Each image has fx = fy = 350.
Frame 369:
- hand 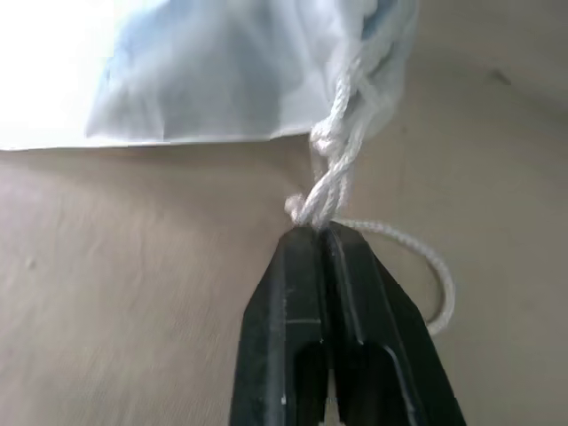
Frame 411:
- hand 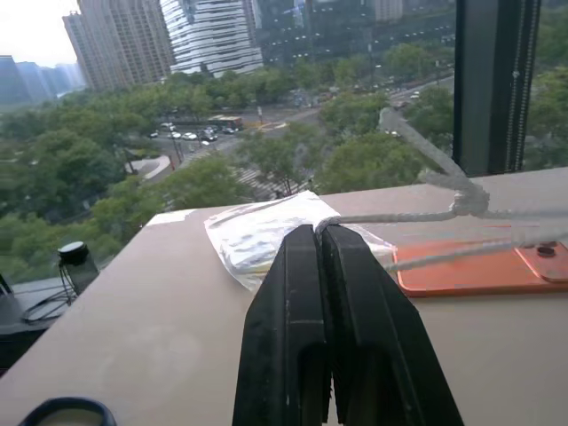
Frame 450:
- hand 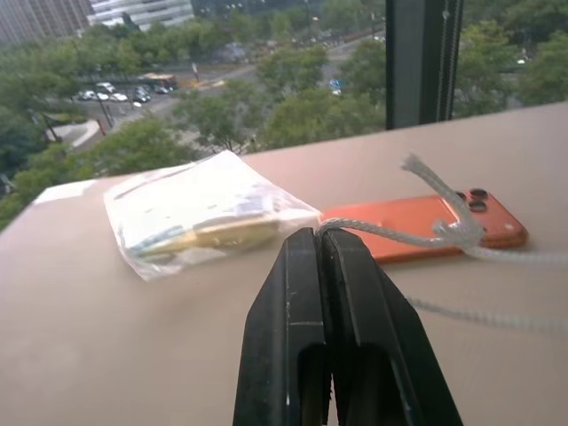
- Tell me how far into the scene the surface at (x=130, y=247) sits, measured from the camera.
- 0.346 m
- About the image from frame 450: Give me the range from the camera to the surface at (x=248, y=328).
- 0.064 m
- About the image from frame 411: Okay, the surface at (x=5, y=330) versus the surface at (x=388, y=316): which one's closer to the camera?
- the surface at (x=388, y=316)
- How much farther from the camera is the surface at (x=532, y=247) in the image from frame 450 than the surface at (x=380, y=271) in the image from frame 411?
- 0.206 m
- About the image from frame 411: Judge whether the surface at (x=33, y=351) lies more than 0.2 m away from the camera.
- yes
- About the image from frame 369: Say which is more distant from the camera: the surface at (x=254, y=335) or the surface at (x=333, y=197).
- the surface at (x=333, y=197)
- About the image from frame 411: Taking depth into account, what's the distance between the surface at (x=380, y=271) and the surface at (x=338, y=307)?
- 0.013 m
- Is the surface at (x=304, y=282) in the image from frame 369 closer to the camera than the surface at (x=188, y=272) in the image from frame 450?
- yes
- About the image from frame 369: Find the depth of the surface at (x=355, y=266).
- 0.070 m
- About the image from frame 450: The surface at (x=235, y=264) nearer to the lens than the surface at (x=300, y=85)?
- yes
